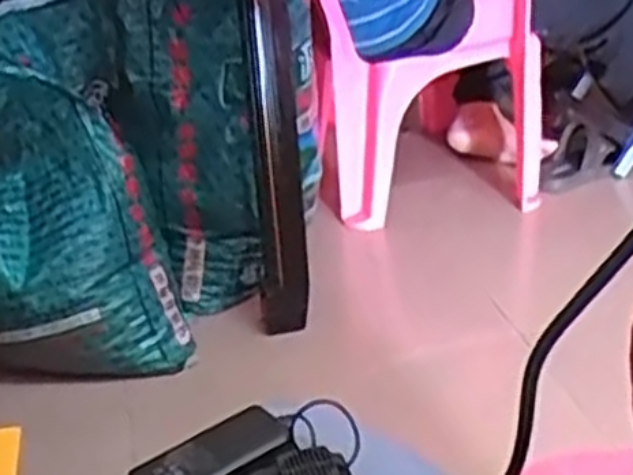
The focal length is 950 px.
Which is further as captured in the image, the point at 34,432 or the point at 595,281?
the point at 34,432

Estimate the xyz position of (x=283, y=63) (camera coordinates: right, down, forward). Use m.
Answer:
(-0.048, -0.248, 1.354)

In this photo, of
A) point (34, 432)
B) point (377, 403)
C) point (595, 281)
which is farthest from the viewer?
point (377, 403)

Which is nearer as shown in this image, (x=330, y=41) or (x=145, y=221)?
(x=145, y=221)

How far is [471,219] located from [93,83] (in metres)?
0.778

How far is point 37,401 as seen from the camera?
1352 millimetres

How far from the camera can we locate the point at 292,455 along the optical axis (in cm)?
72.2

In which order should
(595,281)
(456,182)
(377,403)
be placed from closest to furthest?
(595,281) < (377,403) < (456,182)

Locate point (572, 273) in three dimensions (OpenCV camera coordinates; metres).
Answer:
(0.487, 0.070, 1.862)

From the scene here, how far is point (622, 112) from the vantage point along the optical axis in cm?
197.6

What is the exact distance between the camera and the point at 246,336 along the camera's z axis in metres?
1.538

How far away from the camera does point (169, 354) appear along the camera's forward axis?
1.437m

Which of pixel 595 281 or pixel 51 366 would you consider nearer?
pixel 595 281

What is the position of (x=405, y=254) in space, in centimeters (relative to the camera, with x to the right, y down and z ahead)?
(16.6, 3.2, 180.1)

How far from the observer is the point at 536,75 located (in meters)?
1.747

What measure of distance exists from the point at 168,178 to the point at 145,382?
34.1 centimetres

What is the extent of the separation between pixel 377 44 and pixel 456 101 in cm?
50.9

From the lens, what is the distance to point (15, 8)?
1.319 metres

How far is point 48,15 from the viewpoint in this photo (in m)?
1.376

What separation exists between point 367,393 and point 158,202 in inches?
18.29

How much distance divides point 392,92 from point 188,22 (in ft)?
1.431

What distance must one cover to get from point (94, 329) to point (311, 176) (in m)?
0.448

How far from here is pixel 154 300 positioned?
1.435m
